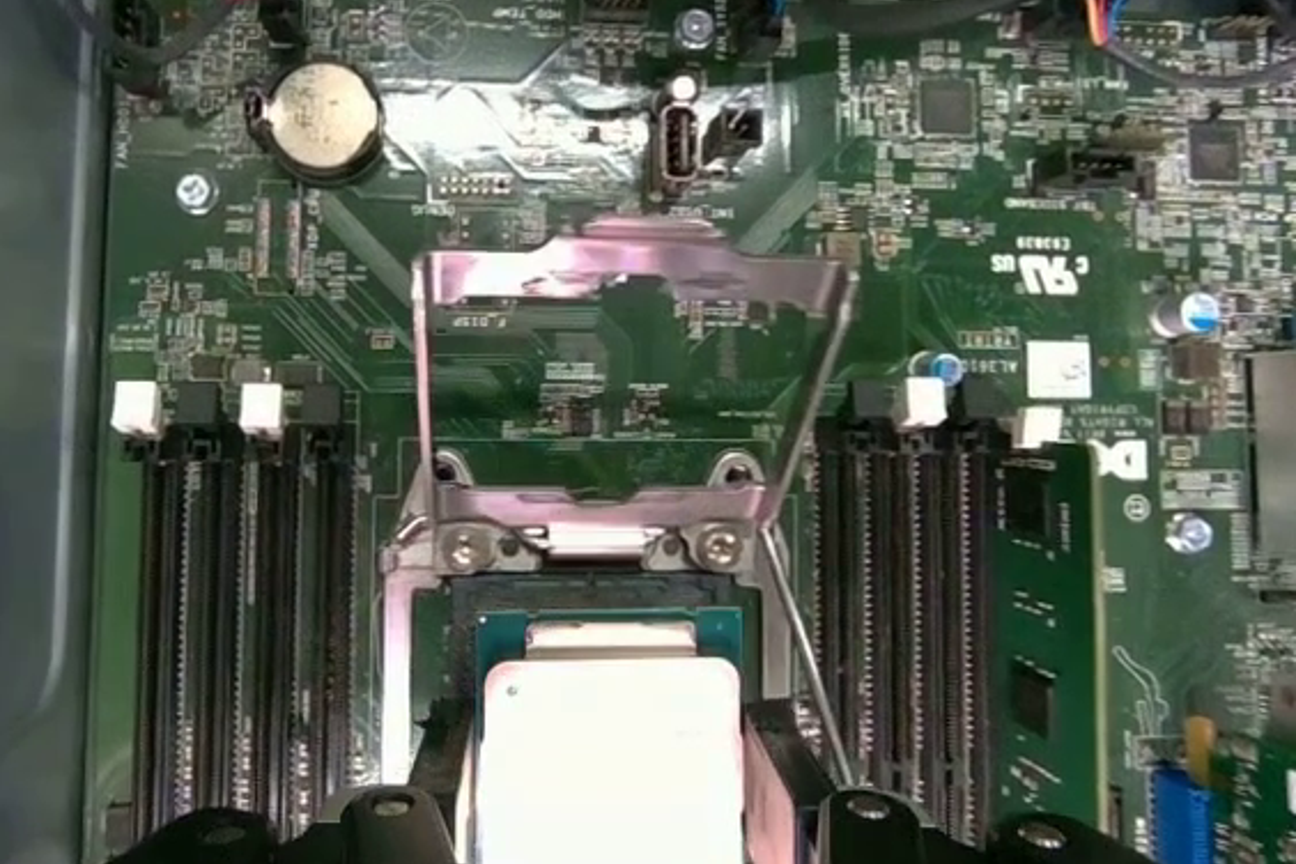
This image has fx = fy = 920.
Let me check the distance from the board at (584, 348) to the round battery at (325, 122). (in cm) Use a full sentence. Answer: Taking depth into account, the board at (584, 348) and the round battery at (325, 122) are 6 cm apart.
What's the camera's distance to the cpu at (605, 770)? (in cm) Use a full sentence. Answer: The range from the camera to the cpu at (605, 770) is 14 cm.
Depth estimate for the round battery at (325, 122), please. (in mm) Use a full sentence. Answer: The camera sees the round battery at (325, 122) at a depth of 167 mm.
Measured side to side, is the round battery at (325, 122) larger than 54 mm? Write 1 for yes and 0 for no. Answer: 0
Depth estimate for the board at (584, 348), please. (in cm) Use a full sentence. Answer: The z-distance from the camera to the board at (584, 348) is 17 cm.
